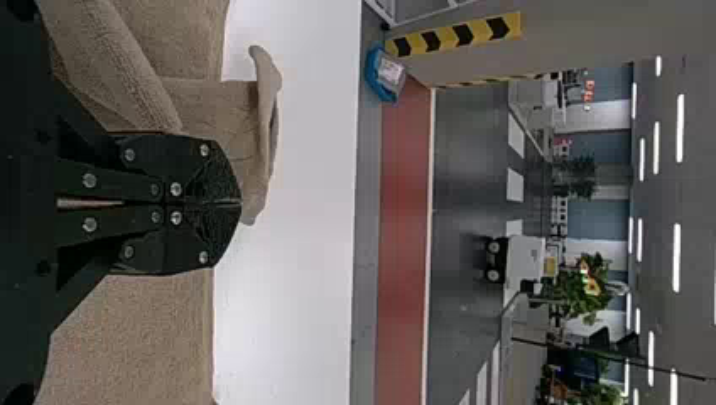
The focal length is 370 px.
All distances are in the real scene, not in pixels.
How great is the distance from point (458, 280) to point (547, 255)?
16.330 ft

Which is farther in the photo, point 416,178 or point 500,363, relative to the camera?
point 500,363

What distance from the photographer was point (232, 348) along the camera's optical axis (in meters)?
0.355

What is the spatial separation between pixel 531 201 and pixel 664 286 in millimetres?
3125

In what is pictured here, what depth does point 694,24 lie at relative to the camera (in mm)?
1839

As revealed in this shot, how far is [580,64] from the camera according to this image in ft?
7.756

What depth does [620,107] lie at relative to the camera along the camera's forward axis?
11.988 meters

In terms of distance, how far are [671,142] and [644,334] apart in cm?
498.5

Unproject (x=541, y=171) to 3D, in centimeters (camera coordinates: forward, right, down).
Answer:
(1082.4, 526.6, -88.1)

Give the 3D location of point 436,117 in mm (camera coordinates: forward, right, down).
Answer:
(3188, 634, -729)

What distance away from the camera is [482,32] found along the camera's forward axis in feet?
6.621

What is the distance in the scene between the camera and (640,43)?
204.4 cm

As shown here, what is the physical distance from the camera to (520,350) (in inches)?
298.80

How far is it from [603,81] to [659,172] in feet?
17.276

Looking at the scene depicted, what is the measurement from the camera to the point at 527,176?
8.631 meters

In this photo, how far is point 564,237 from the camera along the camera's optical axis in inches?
525.23

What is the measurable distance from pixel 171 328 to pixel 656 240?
35.035 feet

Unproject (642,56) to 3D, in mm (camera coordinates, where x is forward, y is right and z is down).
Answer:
(2203, 1692, -877)

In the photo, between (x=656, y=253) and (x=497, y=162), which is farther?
(x=656, y=253)

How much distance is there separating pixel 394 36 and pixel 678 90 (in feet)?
25.514

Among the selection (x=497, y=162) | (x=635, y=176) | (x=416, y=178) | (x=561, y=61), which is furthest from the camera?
(x=635, y=176)

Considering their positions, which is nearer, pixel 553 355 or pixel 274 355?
pixel 274 355

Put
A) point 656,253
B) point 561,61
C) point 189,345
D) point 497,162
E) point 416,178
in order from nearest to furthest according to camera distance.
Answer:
point 189,345 → point 561,61 → point 416,178 → point 497,162 → point 656,253
